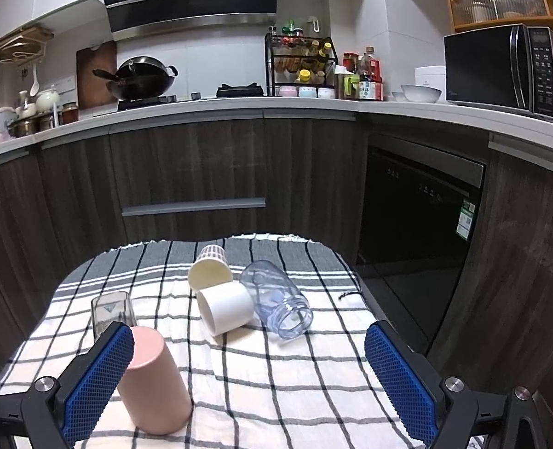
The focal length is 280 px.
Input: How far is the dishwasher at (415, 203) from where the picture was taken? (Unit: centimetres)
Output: 76.8 centimetres.
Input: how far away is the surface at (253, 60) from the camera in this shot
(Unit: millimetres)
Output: 1382 millimetres.
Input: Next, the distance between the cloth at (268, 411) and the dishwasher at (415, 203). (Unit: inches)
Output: 27.9 inches.
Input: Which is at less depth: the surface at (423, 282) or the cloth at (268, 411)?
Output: The cloth at (268, 411).
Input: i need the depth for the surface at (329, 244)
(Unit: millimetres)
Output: 1230 millimetres.
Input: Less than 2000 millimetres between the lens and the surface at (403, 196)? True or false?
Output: True.
